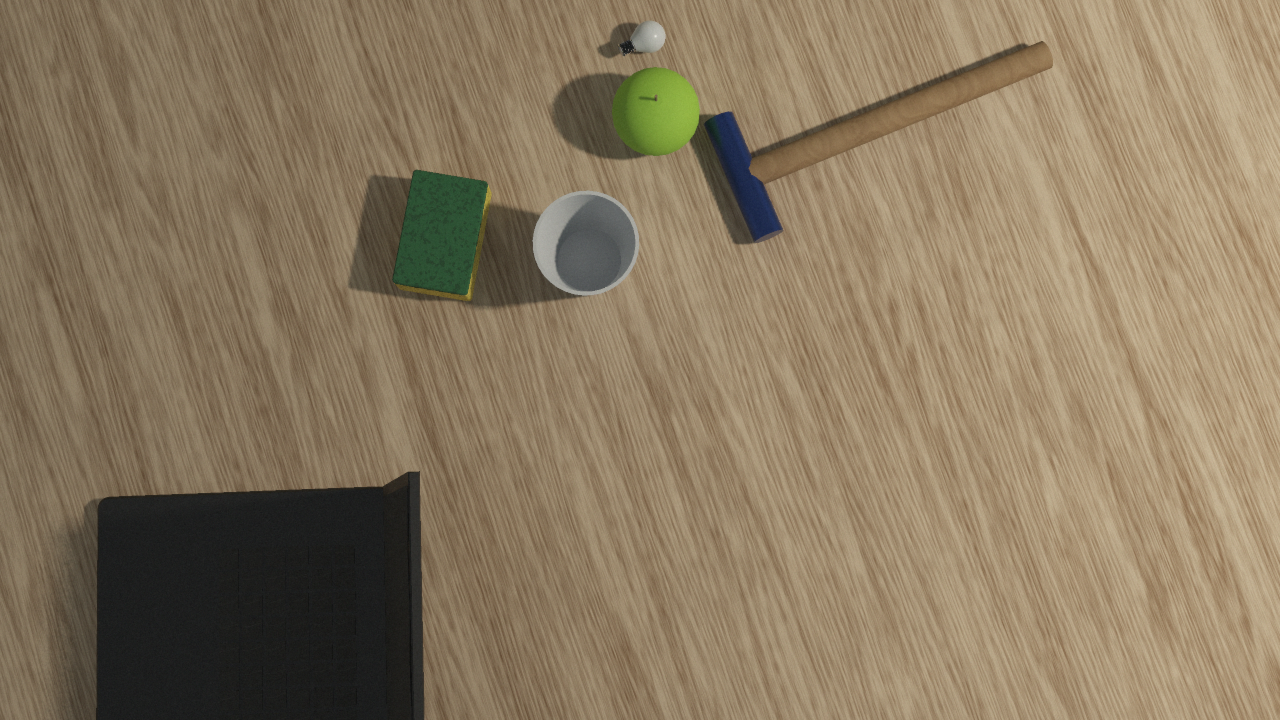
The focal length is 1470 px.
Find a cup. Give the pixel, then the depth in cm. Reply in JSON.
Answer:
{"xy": [585, 243], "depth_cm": 124.6}

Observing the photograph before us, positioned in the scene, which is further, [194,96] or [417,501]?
[194,96]

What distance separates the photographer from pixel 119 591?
1204 millimetres

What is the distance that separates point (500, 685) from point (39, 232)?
0.547 metres

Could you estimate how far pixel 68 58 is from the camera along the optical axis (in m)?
1.272

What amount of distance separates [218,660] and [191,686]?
3.0cm

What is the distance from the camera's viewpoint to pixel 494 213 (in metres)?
1.254

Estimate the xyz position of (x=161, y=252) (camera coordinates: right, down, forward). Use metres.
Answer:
(-0.406, -0.091, 1.251)

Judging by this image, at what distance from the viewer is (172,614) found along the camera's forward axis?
1.202m

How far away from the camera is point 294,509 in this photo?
1212 millimetres

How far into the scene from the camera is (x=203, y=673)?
3.924 feet

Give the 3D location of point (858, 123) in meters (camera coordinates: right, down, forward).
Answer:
(0.183, -0.198, 1.236)

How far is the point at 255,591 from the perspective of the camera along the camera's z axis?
120.4 centimetres

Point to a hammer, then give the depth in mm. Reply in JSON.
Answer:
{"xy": [853, 132], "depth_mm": 1235}

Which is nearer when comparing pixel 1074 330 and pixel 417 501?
pixel 417 501

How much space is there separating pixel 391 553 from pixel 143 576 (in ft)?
0.751

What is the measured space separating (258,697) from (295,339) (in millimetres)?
295

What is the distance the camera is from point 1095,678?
1.204 meters
